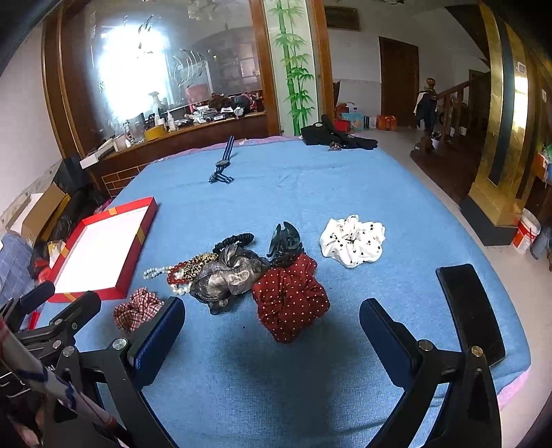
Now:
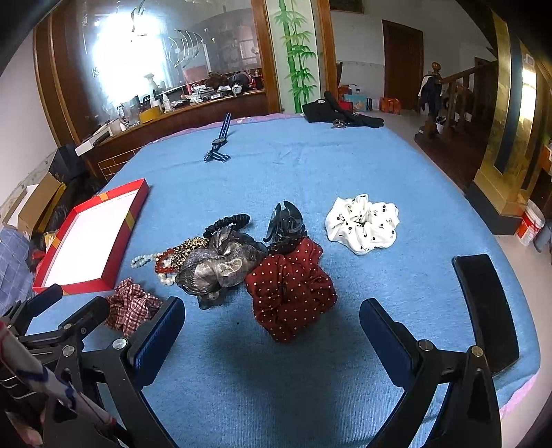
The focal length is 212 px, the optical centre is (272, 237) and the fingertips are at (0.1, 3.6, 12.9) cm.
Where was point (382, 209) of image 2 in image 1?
[369, 227]
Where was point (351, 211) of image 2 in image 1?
[342, 230]
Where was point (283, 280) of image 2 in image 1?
[283, 289]
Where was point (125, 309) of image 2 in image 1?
[141, 315]
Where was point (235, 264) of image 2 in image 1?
[244, 275]
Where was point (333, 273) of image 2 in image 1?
[327, 284]
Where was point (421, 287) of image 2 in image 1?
[406, 295]
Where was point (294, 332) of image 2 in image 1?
[293, 332]
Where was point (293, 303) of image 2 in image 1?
[292, 308]
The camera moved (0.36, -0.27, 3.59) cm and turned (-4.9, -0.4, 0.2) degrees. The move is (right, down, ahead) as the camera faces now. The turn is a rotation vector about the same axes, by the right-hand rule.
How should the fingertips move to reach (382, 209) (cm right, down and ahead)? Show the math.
In image 1: (369, 227)
Lens distortion: too large to triangulate
Depth by eye ≈ 22.2 cm
Right of the camera ≈ 12.8 cm
Down from the camera ≈ -3.4 cm
From the fingertips = (right, down, depth) - fingertips = (12.8, -3.4, 22.2) - (0.1, 3.6, 12.9) = (12.7, -7.0, 9.3) cm
If I closed now, would that point be between the fingertips? no
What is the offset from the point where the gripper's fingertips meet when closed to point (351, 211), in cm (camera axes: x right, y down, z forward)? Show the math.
In image 1: (342, 230)
Lens distortion: small
With the camera's turn undone = (342, 230) rotated by (4.9, 0.4, -0.2) degrees = (344, 211)
Disparity in x = 344 - 351 = -7 px, too small to triangulate
Depth by eye ≈ 23.3 cm
Right of the camera ≈ 9.2 cm
Down from the camera ≈ -3.0 cm
From the fingertips = (right, down, depth) - fingertips = (9.2, -3.0, 23.3) - (0.1, 3.6, 12.9) = (9.1, -6.6, 10.4) cm
If I closed now, would that point be between the fingertips? no
